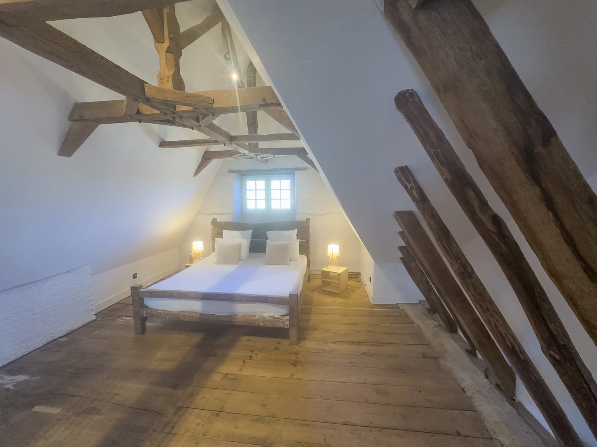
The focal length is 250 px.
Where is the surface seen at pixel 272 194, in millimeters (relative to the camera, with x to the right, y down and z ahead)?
(-521, -581, 4910)

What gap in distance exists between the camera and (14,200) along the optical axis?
190 centimetres

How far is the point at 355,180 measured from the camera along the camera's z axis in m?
1.91

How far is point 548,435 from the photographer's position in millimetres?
1490

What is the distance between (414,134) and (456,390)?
1.98 m

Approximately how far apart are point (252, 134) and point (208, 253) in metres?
2.85

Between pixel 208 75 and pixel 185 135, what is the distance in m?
0.81

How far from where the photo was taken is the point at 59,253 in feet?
8.67

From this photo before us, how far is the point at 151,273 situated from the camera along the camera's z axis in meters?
4.39

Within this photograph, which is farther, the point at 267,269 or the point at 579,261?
the point at 267,269

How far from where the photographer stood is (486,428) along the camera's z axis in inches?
62.9

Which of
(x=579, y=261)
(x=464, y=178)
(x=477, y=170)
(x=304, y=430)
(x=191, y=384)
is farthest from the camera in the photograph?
(x=191, y=384)

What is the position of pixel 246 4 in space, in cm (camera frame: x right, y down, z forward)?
(-21, -89, 100)

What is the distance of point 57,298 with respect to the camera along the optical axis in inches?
109

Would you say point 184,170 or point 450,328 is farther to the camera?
point 184,170

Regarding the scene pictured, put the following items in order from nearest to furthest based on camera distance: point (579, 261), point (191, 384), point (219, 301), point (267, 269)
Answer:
point (579, 261) → point (191, 384) → point (219, 301) → point (267, 269)

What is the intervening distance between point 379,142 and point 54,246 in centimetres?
325

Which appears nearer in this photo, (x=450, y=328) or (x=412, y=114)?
(x=412, y=114)

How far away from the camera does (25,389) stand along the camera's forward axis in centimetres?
199

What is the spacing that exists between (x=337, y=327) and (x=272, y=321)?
2.74ft

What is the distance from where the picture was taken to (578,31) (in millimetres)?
634

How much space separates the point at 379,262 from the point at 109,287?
390 cm

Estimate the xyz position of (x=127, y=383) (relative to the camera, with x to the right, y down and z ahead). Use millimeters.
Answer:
(-1431, 1336, 2051)
